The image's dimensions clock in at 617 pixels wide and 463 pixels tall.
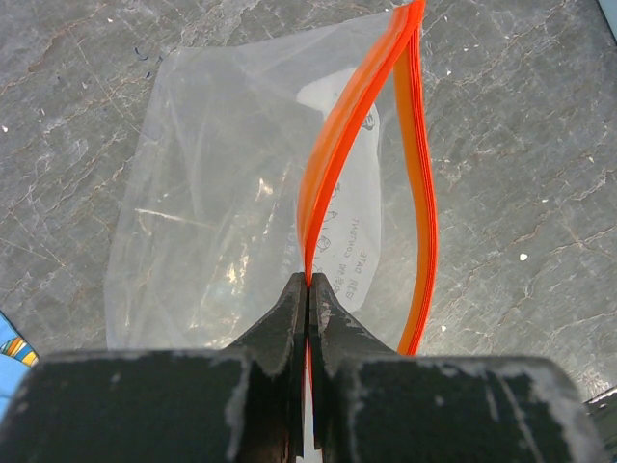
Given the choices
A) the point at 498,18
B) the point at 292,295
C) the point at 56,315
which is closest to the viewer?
the point at 292,295

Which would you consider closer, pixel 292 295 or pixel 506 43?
pixel 292 295

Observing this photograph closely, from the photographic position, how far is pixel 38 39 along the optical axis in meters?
0.303

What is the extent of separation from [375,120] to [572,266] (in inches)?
8.87

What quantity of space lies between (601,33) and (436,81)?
163 mm

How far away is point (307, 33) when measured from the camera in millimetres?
320

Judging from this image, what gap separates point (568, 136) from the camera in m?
0.340

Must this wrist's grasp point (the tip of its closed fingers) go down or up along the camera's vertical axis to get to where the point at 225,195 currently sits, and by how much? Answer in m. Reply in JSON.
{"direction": "up", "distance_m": 0.049}

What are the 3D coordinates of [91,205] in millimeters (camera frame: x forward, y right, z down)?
(308, -184, -21)

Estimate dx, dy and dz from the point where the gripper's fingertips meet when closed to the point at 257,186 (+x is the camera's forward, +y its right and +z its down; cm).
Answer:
(16.9, -4.5, -5.7)

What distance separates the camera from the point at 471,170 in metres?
0.333

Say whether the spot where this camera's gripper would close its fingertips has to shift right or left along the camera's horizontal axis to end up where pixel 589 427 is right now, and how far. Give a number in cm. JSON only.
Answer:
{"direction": "right", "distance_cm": 2.5}

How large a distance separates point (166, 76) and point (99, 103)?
59mm

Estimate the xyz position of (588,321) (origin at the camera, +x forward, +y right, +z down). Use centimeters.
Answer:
(34.4, 25.4, 8.4)

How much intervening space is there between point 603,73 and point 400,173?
21.3 cm

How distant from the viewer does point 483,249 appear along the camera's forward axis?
33.5cm

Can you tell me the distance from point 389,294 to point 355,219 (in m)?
0.073

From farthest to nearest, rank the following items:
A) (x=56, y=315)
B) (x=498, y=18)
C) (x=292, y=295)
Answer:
(x=498, y=18)
(x=56, y=315)
(x=292, y=295)

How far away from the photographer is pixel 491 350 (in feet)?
1.105

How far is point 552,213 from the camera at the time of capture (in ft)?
1.115

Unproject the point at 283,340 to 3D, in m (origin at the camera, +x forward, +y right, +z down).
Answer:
(0.084, -0.007, 0.024)

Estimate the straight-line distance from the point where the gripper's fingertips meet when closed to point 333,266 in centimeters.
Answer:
16.4

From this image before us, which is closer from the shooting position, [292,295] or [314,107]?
[292,295]

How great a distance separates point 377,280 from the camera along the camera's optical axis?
327mm

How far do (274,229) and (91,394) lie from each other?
11.33 inches

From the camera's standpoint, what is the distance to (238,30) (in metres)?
0.315
